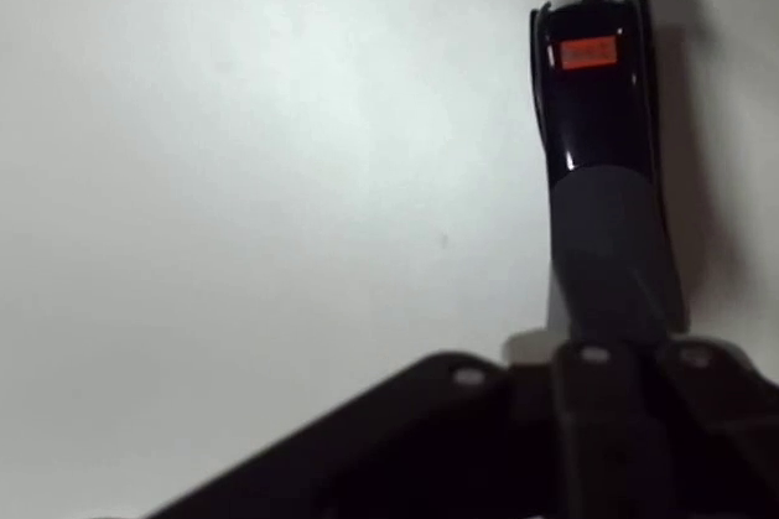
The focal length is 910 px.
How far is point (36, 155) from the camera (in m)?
0.35
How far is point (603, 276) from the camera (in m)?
0.16
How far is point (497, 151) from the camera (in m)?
0.31
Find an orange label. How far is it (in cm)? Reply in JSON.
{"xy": [590, 52], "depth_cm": 25.2}
